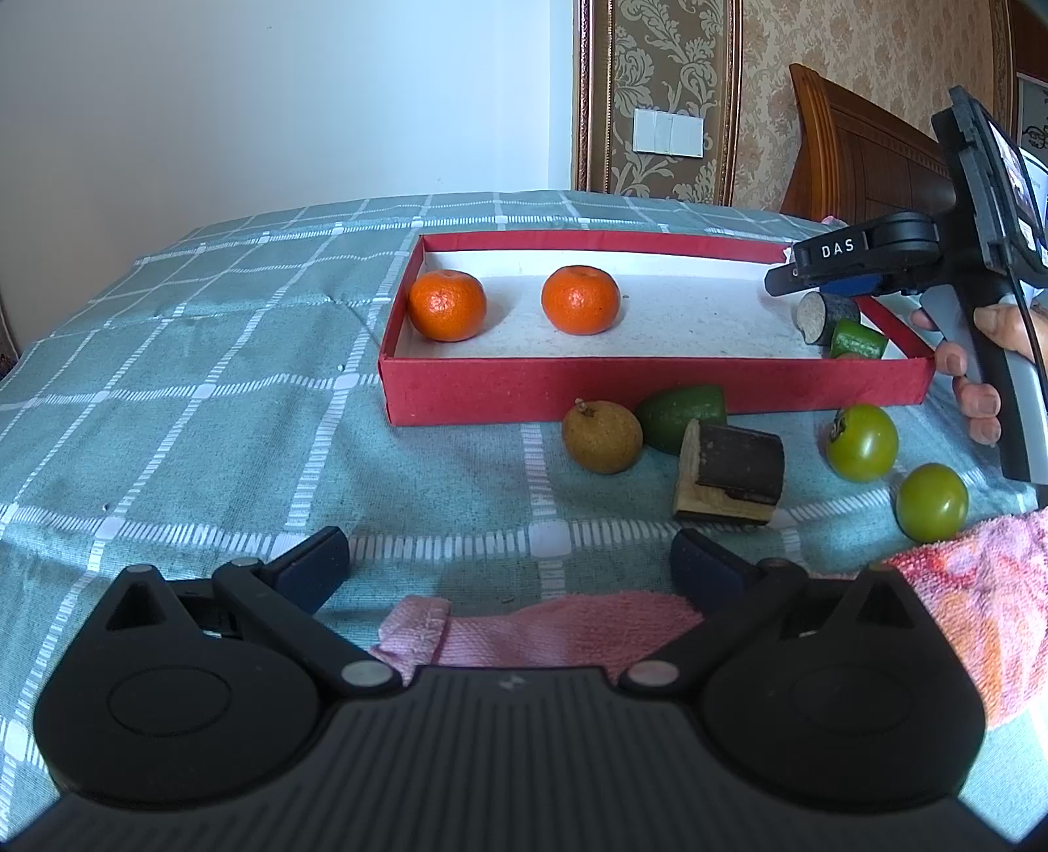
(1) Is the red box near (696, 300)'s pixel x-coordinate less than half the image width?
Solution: No.
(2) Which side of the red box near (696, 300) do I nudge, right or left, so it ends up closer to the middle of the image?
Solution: Right.
